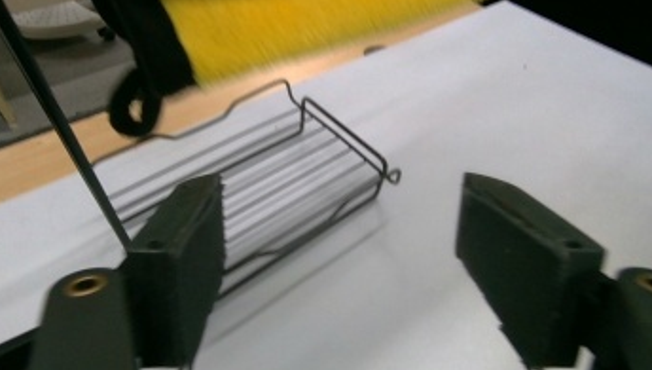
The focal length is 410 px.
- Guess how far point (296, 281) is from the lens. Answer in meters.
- 0.308 m
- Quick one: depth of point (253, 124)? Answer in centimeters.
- 42.2 cm
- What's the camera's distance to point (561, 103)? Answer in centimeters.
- 48.9 cm
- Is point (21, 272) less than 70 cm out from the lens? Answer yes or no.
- yes
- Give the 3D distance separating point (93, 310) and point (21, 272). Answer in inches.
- 11.9 in
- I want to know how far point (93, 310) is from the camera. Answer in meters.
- 0.059 m
